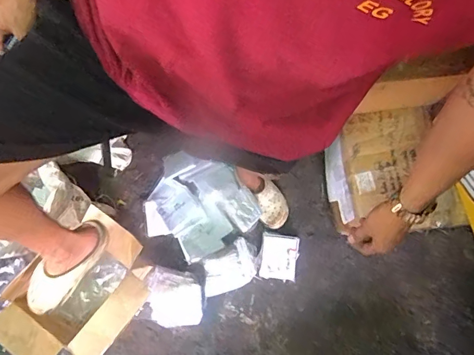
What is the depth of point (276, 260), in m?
1.392
